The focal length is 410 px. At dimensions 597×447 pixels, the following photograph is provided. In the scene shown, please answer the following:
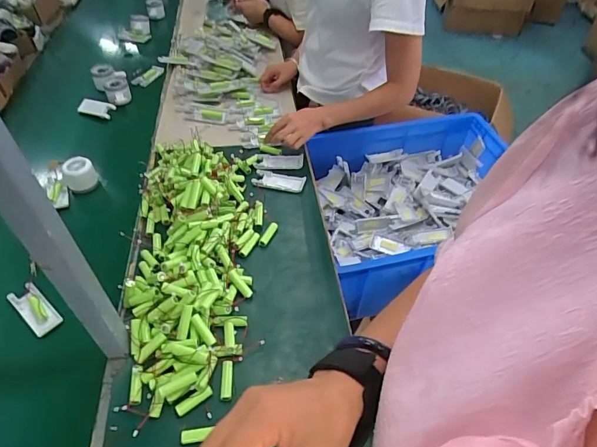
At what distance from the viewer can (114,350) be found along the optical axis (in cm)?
57.1

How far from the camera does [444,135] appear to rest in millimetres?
1052

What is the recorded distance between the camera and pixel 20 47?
1.256 meters

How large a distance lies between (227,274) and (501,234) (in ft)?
1.560

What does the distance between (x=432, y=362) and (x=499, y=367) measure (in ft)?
0.144

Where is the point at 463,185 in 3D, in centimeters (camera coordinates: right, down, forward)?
(41.2, -9.5, 102.8)

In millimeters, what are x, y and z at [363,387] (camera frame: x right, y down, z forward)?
(49, 124, 312)

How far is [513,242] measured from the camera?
0.237 metres

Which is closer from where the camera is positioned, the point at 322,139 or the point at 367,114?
the point at 367,114

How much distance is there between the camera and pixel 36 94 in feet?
4.191

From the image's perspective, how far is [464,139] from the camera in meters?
1.060

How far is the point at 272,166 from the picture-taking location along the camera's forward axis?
2.806 ft

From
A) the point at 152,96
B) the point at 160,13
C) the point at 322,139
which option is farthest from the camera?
the point at 160,13

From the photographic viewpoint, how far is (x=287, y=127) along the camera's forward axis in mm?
800

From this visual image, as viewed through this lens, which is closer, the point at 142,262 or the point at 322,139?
the point at 142,262

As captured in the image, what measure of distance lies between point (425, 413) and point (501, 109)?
179.3cm

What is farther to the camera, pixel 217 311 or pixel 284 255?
pixel 284 255

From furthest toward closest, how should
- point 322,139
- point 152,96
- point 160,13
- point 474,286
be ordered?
point 160,13, point 152,96, point 322,139, point 474,286

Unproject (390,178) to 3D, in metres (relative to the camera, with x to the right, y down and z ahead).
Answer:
(0.229, -0.113, 1.015)

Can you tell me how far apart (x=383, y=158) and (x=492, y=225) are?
0.808 m

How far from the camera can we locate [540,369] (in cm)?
21.4

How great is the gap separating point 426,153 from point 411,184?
129 mm

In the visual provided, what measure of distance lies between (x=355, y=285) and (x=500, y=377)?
2.131 ft
